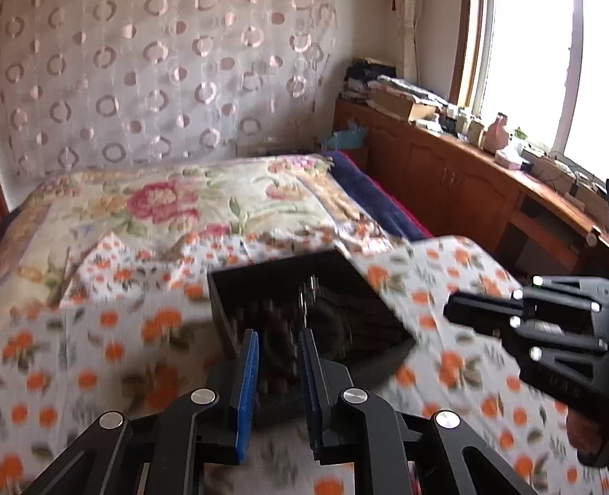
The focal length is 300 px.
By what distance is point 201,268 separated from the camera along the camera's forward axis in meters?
0.720

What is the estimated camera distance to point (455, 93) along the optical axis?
1.623 meters

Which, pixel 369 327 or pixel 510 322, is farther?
pixel 369 327

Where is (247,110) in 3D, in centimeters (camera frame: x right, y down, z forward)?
(-37.1, -93.8, 189.4)

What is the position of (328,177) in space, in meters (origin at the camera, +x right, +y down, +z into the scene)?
(0.106, -0.304, 1.295)

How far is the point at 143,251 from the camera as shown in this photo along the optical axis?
0.745m

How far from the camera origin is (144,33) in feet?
4.220

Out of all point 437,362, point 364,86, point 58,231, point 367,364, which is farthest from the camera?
point 364,86

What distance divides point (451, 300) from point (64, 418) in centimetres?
30.4

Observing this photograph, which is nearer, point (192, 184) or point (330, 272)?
point (330, 272)

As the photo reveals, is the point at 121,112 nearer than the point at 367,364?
No

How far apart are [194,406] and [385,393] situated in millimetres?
206

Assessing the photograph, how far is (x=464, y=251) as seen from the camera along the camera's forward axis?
43.4 cm

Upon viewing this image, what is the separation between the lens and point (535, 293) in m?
0.157

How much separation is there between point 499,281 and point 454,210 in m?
1.178

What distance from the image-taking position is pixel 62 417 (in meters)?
0.155

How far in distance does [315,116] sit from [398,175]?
796 mm

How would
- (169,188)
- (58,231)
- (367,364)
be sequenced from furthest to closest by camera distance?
(169,188) → (58,231) → (367,364)

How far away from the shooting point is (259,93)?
1851mm

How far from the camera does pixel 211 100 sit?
5.734ft

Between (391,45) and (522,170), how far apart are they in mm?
1359

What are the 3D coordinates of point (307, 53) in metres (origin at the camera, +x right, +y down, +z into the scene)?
(0.046, -1.345, 1.791)

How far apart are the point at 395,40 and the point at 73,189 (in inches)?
87.84
